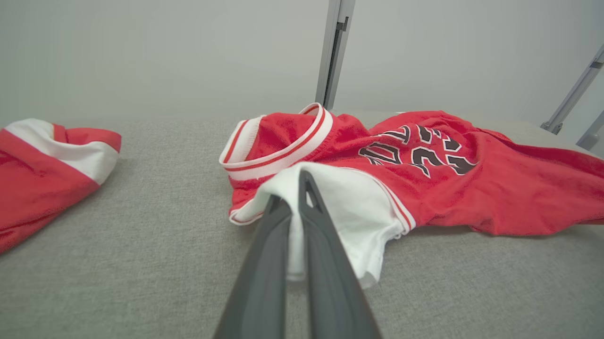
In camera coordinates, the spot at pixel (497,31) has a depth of 69 cm.
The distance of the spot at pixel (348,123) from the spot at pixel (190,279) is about 20 cm.
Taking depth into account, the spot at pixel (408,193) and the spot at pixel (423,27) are 64 cm apart.
